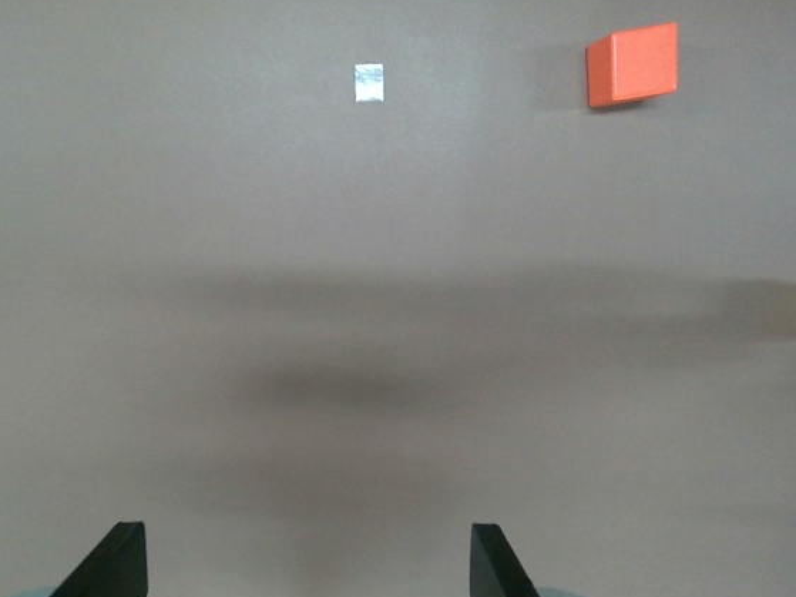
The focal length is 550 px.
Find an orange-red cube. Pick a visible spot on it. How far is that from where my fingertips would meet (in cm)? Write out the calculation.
Where the fingertips would meet: at (310, 536), depth: about 16.4 cm
Orange-red cube: at (632, 66), depth: about 42.0 cm
Ahead = object depth - fingertip depth = 42.0 - 16.4 = 25.6 cm
Right of the fingertips: about 23.2 cm
Down from the fingertips: about -26.3 cm
Total distance = sqrt(ahead^2 + right^2 + down^2) = sqrt(25.6^2 + 23.2^2 + (-26.3)^2) = 43.4 cm
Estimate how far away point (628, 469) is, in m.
0.565
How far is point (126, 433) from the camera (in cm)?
57.1
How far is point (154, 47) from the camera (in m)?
0.468
